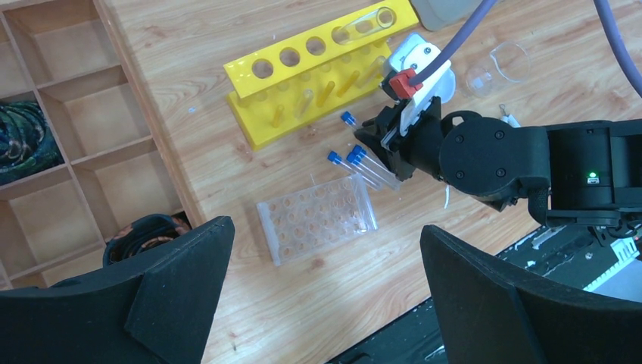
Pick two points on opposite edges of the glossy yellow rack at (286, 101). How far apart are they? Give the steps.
Actual size ≈ 24.3 cm
Opposite edges: (233, 111), (417, 19)
Apparent size = √((417 - 233)² + (111 - 19)²) = 206 px
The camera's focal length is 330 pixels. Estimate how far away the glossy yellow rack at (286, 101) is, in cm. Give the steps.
Distance from the camera = focal length · actual size / apparent size = 330 · 24.3 / 206 = 38.9 cm
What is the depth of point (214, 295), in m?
0.128
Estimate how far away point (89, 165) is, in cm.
34.4
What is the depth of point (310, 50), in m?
0.352
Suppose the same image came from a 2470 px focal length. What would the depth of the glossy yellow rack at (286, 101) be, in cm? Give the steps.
Distance from the camera = focal length · actual size / apparent size = 2470 · 24.3 / 206 = 291.4 cm
